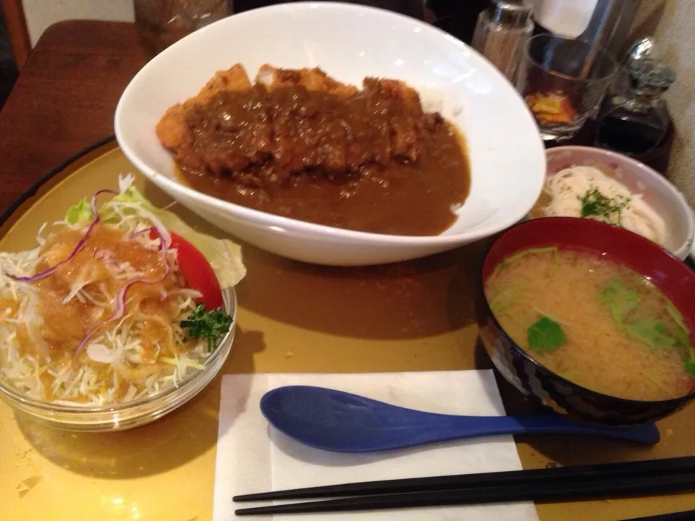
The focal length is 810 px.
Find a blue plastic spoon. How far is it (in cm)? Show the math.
Pixel: (402, 423)
Opposite edges: (263, 414), (657, 435)
Size in the image = √((657 − 263)² + (435 − 414)²) = 395 px
Physical size ≈ 20.0 cm
Depth = focal length × physical size ÷ size in the image = 810 × 20.0 ÷ 395 = 41.0 cm
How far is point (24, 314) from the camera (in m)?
0.403
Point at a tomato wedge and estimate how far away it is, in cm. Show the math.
Pixel: (196, 272)
Opposite edges: (169, 232), (220, 307)
Size in the image = √((220 − 169)² + (307 − 232)²) = 91 px
Physical size ≈ 4.8 cm
Depth = focal length × physical size ÷ size in the image = 810 × 4.8 ÷ 91 = 42.7 cm
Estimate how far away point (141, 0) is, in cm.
61.9
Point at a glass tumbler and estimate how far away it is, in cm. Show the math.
Pixel: (563, 83)
Opposite edges: (555, 140), (570, 38)
Size in the image = √((570 − 555)² + (140 − 38)²) = 103 px
Physical size ≈ 7.5 cm
Depth = focal length × physical size ÷ size in the image = 810 × 7.5 ÷ 103 = 59.0 cm
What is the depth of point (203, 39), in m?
0.559
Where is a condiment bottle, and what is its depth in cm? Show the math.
Pixel: (638, 111)
Opposite edges: (618, 151), (661, 61)
Size in the image = √((661 − 618)² + (151 − 61)²) = 100 px
Physical size ≈ 6.9 cm
Depth = focal length × physical size ÷ size in the image = 810 × 6.9 ÷ 100 = 55.9 cm
